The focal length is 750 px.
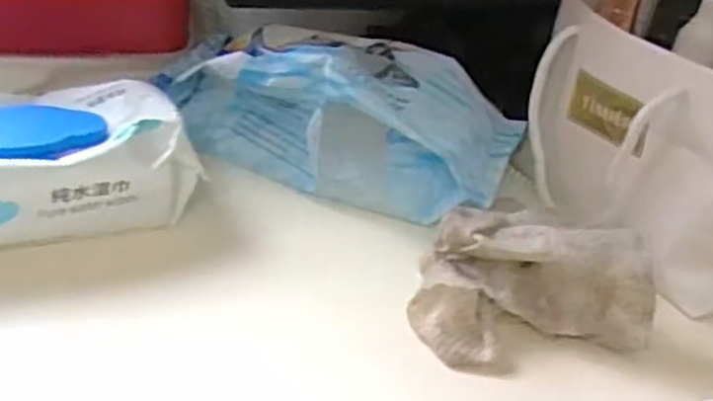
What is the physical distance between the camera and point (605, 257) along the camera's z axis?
1.172 ft

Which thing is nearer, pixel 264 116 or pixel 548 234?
pixel 548 234

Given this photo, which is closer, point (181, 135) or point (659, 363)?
point (659, 363)

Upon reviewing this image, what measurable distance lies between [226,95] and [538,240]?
9.26 inches

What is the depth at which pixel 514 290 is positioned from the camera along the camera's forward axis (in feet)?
1.23

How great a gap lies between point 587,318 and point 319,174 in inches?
7.00

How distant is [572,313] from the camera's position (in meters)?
0.37

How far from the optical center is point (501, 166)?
45.1 cm

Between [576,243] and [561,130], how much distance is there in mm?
130

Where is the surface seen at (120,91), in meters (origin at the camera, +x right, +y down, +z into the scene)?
(-0.141, -0.065, 0.447)

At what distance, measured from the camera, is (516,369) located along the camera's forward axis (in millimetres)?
351

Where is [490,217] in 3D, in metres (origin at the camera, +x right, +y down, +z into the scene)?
(0.071, 0.009, 0.395)

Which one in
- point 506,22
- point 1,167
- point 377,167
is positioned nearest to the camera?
point 1,167

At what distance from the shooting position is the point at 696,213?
393 mm

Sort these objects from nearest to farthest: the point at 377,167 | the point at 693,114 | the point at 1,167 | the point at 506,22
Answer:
the point at 1,167 < the point at 693,114 < the point at 377,167 < the point at 506,22

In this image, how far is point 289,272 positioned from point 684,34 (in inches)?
11.91

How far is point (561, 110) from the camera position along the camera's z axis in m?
0.47

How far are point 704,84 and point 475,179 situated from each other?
0.13 m

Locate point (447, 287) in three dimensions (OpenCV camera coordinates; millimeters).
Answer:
(45, 43, 364)

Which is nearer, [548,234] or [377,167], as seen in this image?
[548,234]

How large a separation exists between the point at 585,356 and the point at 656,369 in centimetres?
3.3

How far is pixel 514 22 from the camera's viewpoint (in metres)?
0.74

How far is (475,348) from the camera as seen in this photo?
1.162 ft
